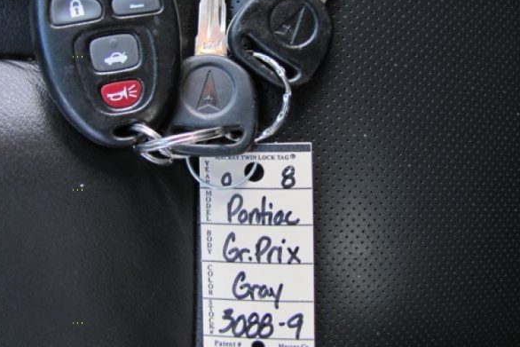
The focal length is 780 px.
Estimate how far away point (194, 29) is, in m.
0.273
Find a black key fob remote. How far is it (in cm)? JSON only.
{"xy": [106, 39], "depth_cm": 24.3}
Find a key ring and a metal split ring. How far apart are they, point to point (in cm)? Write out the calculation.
Key ring: pixel (263, 135), depth ≈ 25.8 cm
Metal split ring: pixel (179, 140), depth ≈ 24.1 cm
Difference across the image ≈ 2.6 cm
Depth difference = 25.8 - 24.1 = 1.7 cm
Distance = √(difference across the image² + depth difference²) = √(2.6² + 1.7²) = 3.1 cm
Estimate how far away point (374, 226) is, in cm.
26.9
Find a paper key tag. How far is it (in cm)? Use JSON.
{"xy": [259, 264], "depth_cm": 26.4}
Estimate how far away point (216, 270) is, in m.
0.265
